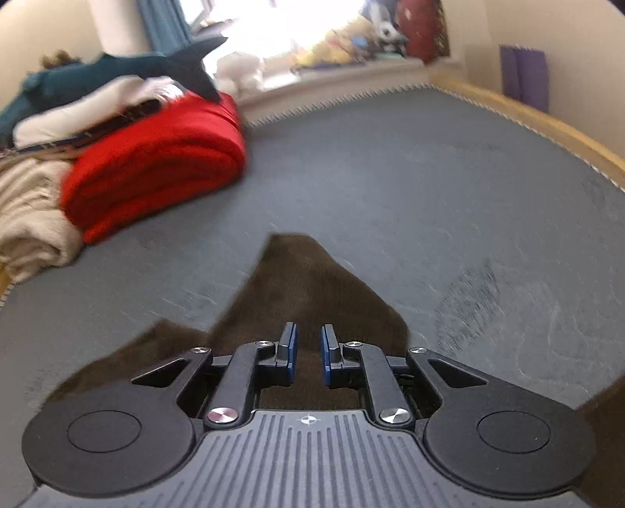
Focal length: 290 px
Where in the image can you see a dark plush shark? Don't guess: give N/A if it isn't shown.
column 117, row 67

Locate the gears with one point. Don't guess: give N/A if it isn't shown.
N/A

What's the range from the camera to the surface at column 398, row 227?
473 mm

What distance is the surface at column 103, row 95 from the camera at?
623 mm

